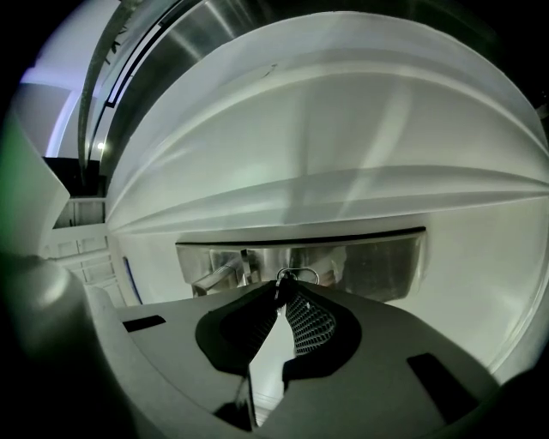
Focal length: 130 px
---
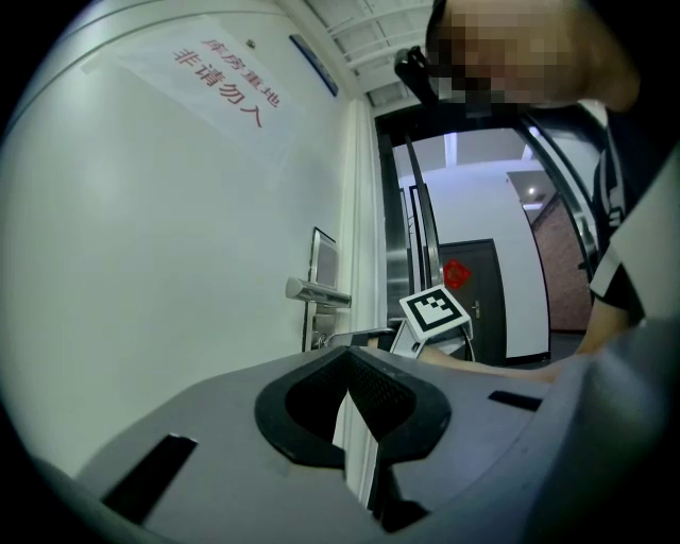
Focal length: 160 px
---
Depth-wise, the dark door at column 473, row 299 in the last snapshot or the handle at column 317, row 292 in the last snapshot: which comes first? the handle
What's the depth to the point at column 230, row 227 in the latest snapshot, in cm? 15.5 centimeters
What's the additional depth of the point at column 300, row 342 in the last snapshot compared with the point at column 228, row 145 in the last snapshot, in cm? 9.0 centimeters
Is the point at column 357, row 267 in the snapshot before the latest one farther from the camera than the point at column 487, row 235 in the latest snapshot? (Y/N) N
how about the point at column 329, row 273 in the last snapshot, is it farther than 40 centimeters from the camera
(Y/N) N
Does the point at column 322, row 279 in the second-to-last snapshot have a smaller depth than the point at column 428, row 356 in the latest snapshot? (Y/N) Y
